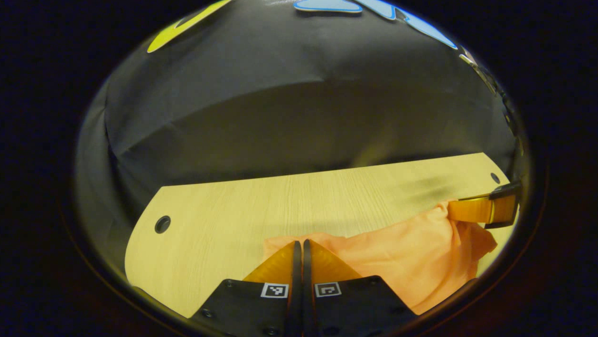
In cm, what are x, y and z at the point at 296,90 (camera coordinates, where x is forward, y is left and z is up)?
(21.3, 0.4, 14.2)

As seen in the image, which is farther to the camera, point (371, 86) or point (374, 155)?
point (374, 155)

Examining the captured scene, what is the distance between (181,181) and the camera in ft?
1.104

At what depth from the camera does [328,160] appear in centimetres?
30.2

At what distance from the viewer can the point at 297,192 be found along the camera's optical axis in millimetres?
274

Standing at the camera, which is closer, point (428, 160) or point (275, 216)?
point (275, 216)

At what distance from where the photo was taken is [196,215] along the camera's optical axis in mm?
238

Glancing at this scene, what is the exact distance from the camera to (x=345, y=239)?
17.0 centimetres

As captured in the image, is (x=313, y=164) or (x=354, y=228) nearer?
(x=354, y=228)

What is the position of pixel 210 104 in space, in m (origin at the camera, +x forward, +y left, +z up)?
(0.217, 0.159, 0.132)

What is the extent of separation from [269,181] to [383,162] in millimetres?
257

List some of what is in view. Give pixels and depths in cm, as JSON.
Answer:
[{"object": "pale wooden table", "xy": [234, 221], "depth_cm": 22.4}, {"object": "orange shirt", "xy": [410, 255], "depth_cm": 12.4}]

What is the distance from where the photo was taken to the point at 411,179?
25.6 centimetres

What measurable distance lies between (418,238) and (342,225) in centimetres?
12.0

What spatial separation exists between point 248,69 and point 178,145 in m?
0.243

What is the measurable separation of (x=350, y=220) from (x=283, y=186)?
0.147m

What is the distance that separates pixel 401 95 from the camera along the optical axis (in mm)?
204

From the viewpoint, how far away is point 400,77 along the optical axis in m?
0.181
